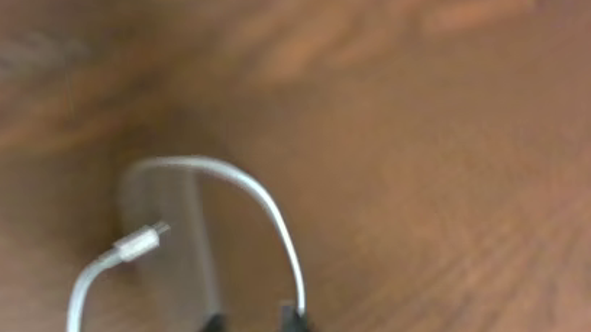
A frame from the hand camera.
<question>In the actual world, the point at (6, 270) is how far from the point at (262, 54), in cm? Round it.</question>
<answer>approx. 16cm</answer>
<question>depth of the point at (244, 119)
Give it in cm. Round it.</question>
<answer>approx. 24cm</answer>
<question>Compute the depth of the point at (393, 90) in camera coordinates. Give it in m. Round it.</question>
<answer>approx. 0.27m</answer>
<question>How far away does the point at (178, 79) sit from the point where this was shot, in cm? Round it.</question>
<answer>approx. 23cm</answer>
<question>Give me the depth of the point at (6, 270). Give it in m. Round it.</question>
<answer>approx. 0.18m</answer>
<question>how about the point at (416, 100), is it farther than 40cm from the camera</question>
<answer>no</answer>
